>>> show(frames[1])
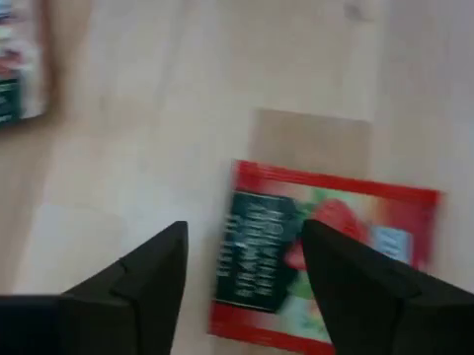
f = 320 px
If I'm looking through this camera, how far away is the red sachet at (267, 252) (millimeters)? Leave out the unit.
122
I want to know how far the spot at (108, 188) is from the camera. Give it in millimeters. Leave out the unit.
132
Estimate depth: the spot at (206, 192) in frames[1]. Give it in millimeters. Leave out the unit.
129
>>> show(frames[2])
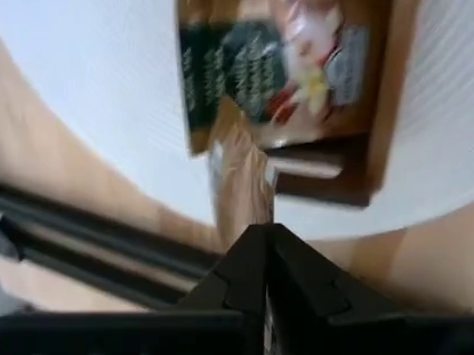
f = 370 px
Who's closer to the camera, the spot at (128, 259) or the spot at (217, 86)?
spot at (217, 86)
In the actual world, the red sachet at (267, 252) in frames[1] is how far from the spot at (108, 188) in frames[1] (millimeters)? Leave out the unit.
70
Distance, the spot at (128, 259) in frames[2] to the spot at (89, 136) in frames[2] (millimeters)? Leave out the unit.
107
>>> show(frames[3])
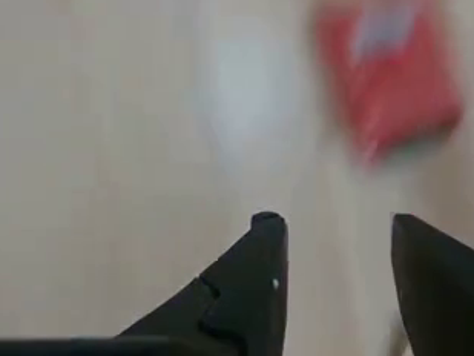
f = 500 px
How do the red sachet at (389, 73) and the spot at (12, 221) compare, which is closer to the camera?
spot at (12, 221)
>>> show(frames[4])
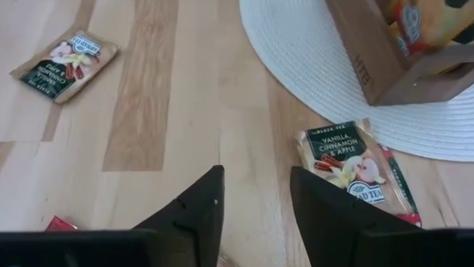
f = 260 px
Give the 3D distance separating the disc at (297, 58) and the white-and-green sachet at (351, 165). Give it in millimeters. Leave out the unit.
116
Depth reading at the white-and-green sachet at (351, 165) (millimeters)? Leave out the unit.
192
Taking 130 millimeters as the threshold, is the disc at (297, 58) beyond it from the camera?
Yes.
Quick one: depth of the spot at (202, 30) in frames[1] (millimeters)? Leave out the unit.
143
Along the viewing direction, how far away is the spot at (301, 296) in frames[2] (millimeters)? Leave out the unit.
68
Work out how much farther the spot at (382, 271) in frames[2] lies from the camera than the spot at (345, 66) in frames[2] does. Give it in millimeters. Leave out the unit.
94
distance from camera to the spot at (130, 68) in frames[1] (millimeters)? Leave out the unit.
143
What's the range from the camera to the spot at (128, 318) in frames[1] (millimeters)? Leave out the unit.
53
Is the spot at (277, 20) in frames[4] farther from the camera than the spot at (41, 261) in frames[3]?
Yes.
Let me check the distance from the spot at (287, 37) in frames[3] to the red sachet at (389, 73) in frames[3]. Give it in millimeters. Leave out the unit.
50
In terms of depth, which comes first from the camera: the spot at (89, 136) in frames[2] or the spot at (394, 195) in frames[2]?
spot at (394, 195) in frames[2]
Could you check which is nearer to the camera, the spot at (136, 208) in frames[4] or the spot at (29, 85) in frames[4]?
spot at (136, 208) in frames[4]
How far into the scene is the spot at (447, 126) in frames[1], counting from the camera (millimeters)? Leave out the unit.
127
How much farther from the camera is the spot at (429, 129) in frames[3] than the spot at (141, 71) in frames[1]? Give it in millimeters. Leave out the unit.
83
